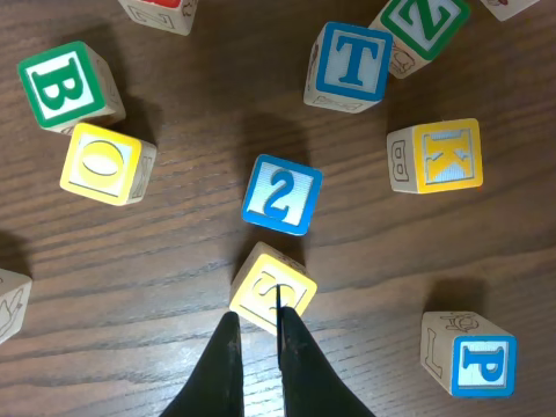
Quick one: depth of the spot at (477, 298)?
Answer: 8.3 inches
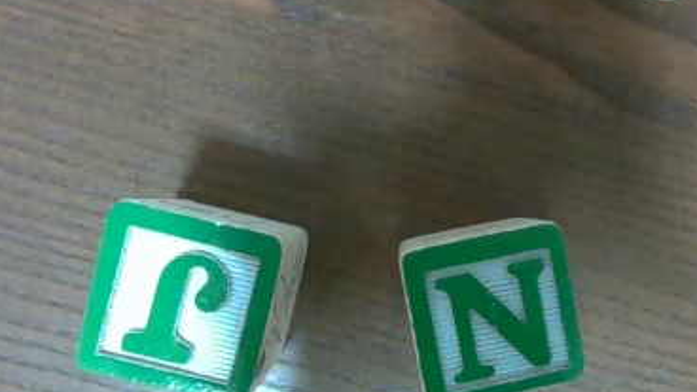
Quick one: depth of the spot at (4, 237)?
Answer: 5.7 inches
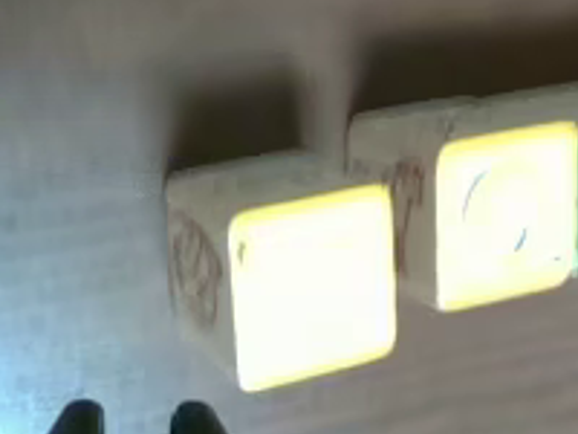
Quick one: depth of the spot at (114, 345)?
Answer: 7.1 inches
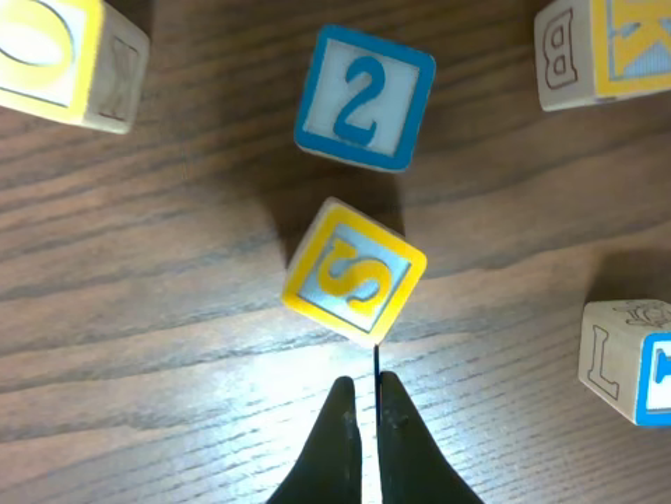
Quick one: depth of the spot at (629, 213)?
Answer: 5.9 inches
